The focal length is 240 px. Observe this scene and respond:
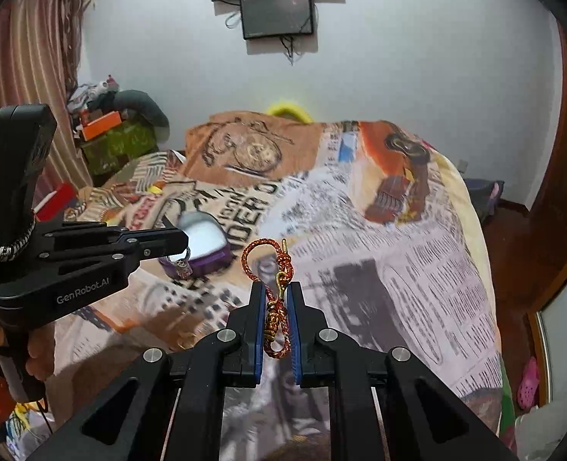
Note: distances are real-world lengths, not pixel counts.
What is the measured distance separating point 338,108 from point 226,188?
1039 millimetres

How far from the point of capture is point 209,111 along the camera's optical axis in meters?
1.40

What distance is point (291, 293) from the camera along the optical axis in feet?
0.35

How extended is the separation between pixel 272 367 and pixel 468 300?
24.5cm

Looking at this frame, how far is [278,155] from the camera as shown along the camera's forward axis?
625 mm

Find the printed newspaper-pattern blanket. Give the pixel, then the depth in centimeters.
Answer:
(394, 246), 28.1 centimeters

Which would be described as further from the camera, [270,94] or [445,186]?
[270,94]

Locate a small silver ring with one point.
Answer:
[181, 264]

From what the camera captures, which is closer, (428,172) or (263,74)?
(428,172)

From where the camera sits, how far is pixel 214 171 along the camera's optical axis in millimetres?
572

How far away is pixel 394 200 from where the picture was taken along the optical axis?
0.43 meters

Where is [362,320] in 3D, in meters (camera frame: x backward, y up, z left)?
(-0.204, -0.085, -0.075)

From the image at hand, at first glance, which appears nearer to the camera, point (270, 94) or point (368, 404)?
point (368, 404)

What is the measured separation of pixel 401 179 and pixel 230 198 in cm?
38.6

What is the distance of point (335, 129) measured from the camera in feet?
2.47

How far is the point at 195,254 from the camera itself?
0.928ft

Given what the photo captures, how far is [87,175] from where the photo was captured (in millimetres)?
1288

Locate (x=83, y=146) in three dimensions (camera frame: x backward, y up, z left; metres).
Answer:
(-1.157, 0.612, 1.420)

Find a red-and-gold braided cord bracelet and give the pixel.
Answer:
(269, 269)

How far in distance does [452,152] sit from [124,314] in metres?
1.75
